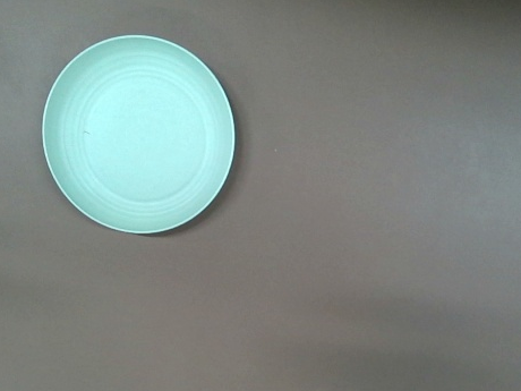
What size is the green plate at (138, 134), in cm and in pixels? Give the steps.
Real size ≈ 23.1 cm
Opposite edges: (138, 35), (138, 234)
Size in the image = 234 - 35 = 199 px
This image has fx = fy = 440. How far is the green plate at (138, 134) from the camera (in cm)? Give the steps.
Depth = focal length · real size / size in the image = 440 · 23.1 / 199 = 51.1 cm
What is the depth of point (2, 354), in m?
0.585
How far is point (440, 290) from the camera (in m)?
0.562
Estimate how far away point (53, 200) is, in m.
0.552
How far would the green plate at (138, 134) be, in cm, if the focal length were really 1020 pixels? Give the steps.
Depth = focal length · real size / size in the image = 1020 · 23.1 / 199 = 118.4 cm
